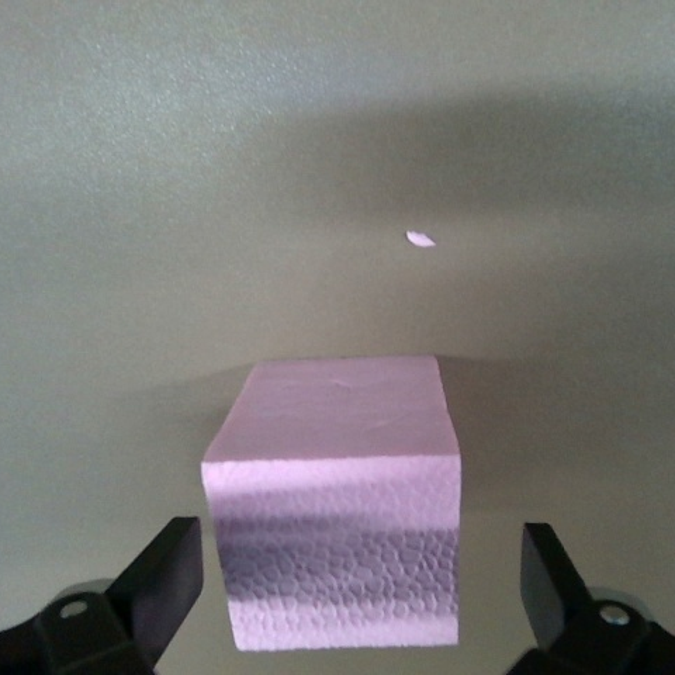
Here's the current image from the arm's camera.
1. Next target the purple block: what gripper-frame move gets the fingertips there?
0.2 inches to the left, 1.5 inches up, 1.4 inches back
